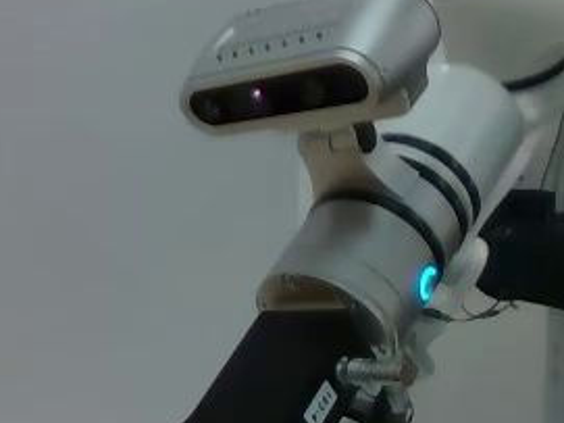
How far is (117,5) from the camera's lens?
0.780m

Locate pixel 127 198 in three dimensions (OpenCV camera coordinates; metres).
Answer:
(-0.096, -0.008, 0.789)

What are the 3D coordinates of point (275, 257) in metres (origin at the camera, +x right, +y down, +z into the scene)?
(-0.004, 0.029, 0.798)

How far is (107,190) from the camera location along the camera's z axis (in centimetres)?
78.8

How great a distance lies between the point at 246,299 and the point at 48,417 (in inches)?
5.85

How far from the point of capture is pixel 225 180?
2.597 feet

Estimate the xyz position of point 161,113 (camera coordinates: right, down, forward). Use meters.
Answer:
(-0.075, -0.061, 0.786)

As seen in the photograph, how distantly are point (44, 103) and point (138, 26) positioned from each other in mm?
75

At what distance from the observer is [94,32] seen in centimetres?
78.0

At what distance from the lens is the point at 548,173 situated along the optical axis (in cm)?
232.7

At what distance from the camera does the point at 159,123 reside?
0.786 m

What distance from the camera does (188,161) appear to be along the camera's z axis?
2.589 ft

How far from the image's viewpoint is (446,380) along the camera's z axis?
2787mm

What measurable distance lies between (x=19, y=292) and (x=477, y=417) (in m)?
2.128

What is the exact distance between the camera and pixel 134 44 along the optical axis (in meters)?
0.782

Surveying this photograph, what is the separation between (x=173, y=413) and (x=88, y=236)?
126mm
